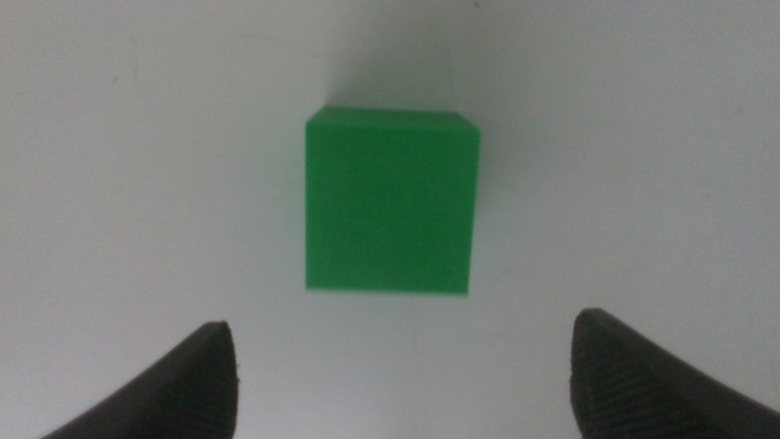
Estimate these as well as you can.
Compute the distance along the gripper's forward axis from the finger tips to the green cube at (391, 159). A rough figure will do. 5 cm.
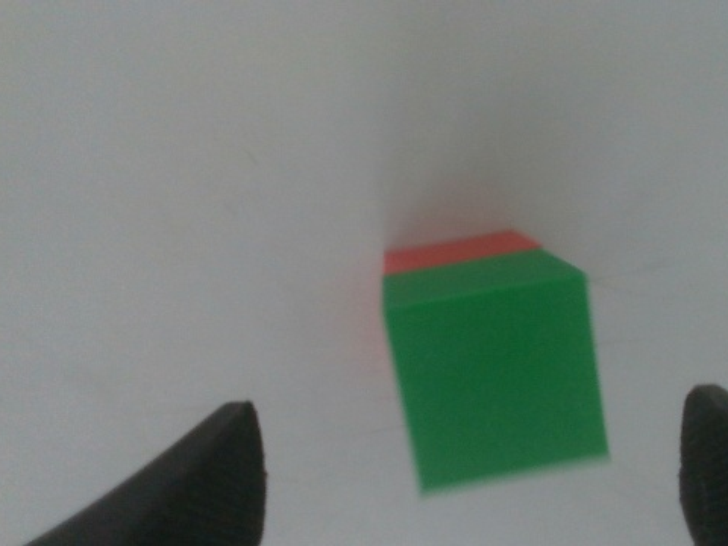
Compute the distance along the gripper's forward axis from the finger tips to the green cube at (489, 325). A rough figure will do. 3 cm.
